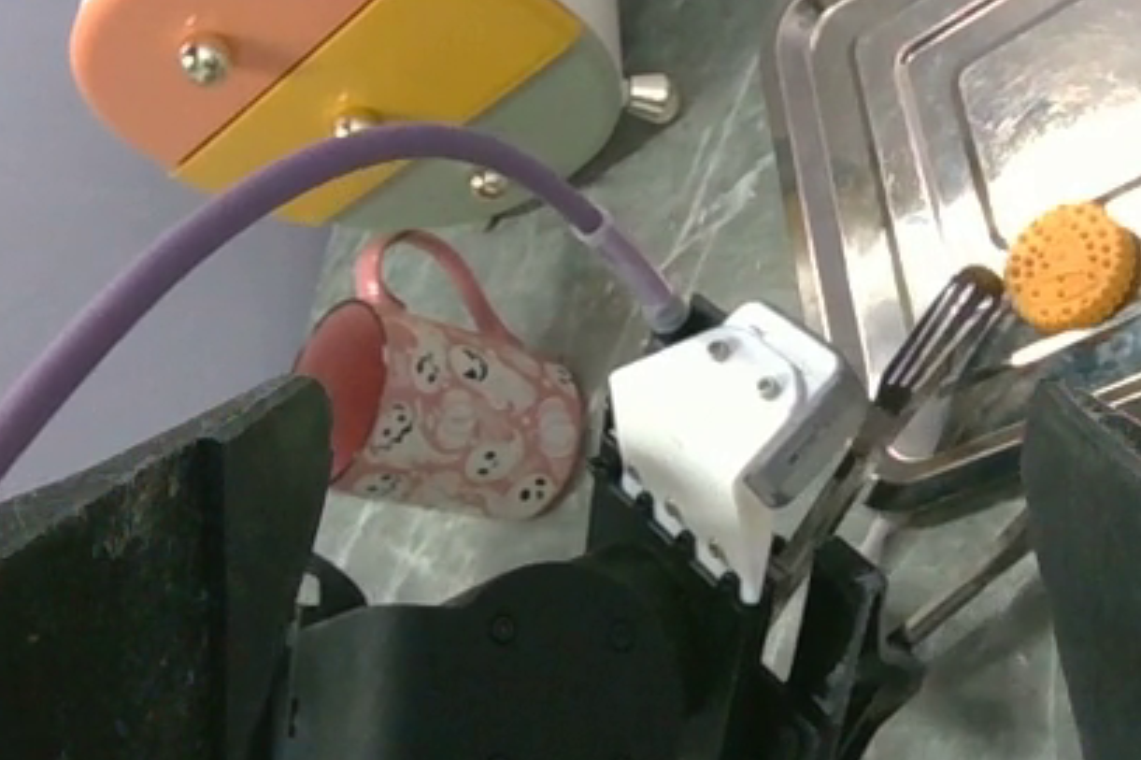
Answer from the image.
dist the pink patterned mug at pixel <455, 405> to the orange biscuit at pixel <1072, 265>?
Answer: 10.9 inches
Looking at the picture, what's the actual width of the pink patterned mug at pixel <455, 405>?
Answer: 5.3 inches
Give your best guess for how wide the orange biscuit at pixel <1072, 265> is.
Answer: 1.8 inches
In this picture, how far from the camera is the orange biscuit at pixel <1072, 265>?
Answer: 16.8 inches
